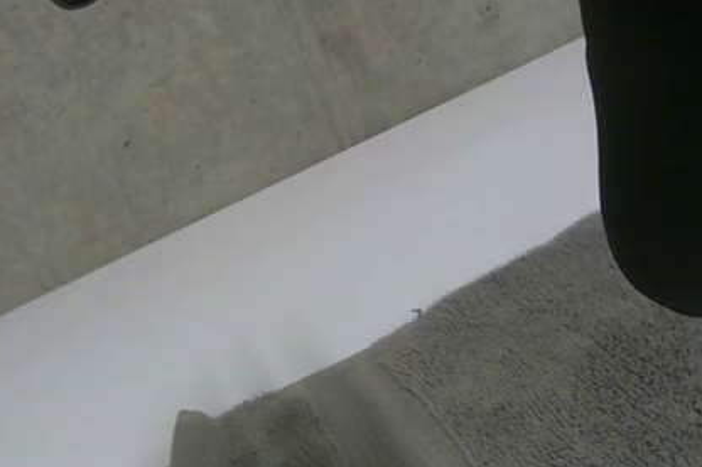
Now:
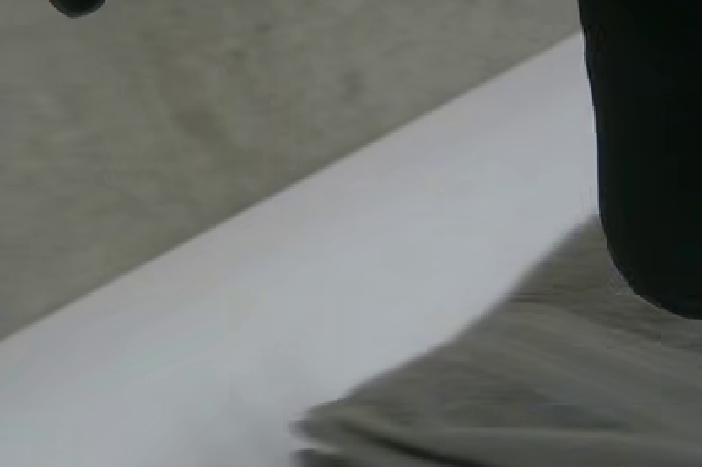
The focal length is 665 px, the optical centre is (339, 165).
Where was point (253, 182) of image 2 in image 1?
[390, 107]
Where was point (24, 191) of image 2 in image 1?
[183, 103]
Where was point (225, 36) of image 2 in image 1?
out of view
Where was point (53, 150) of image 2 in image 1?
[209, 66]
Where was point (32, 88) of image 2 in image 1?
[193, 6]
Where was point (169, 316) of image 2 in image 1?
[325, 219]
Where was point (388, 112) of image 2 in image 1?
[524, 43]
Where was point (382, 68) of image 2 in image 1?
out of view
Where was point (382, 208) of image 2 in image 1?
[530, 129]
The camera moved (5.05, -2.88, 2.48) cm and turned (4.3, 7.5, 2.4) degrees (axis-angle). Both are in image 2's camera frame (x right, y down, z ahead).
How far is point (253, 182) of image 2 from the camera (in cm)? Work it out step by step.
In image 1: (390, 107)
Lens distortion: small
Corrected for the turn = (390, 107) rotated by (-4.3, -7.5, -2.4) degrees = (301, 157)
Parallax in x = 301 − 253 = 48 px
Pixels from centre = 301 − 339 = -38 px
Depth = (focal length × move right − pixels from centre × move ahead) / parallax = (665 × 5.05 − (-38) × 2.48) / 48 = (3358.25 − (-94.24)) / 48 = 3452.49 / 48 = 71.9 cm
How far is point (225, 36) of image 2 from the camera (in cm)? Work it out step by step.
In image 1: out of view, so can't triangulate
Estimated depth ≈ 68.6 cm
